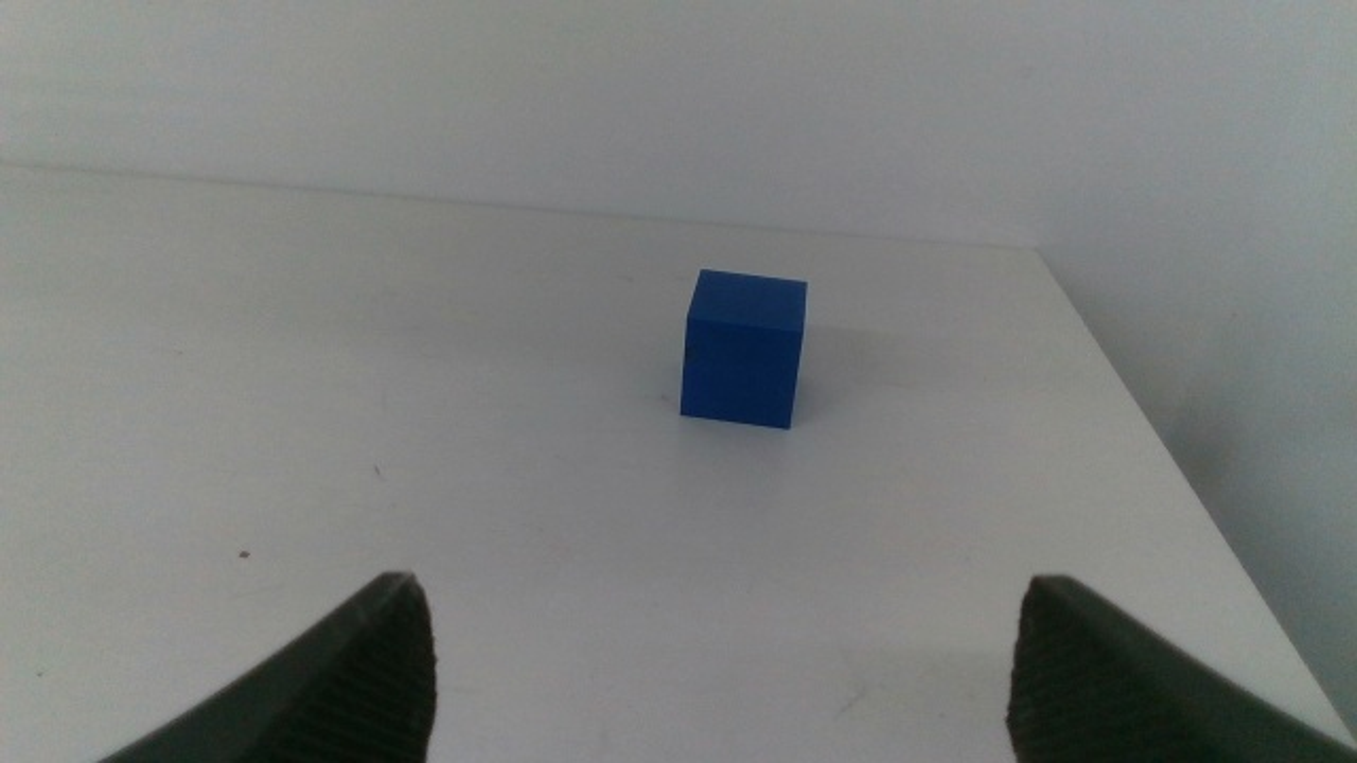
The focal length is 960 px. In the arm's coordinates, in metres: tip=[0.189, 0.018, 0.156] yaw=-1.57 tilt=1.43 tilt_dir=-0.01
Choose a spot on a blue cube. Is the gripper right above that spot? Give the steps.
Blue cube: pixel (745, 348)
Going straight down, the gripper lands: below the picture
Error right in the picture: about 0.029 m
Error up in the picture: about 0.288 m
Picture right, in the arm's axes = (cos(yaw), sin(yaw)) = (cos(-1.57), sin(-1.57)) = (0.001, -1.000)
Picture up, in the arm's axes = (-sin(yaw), cos(yaw)) = (1.000, 0.001)
Move = error right * picture right + error up * picture up = 0.029 * (0.001, -1.000) + 0.288 * (1.000, 0.001) = (0.288, -0.029) m
New position = tip + move = (0.189, 0.018) + (0.288, -0.029) = (0.477, -0.011) m
Length of the move = sqrt(0.288^2 + (-0.029)^2) = 0.289 m
Lined up (within 0.02 m)? 0.289 >= 0.02, so no
